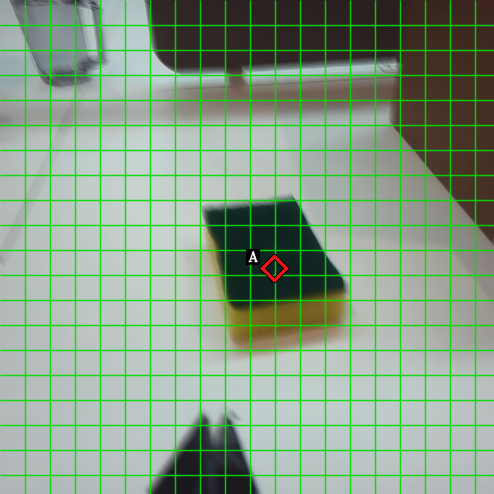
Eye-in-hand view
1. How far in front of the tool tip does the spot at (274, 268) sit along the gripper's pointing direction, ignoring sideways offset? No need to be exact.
0.18 m
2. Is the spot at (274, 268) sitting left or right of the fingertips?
Right
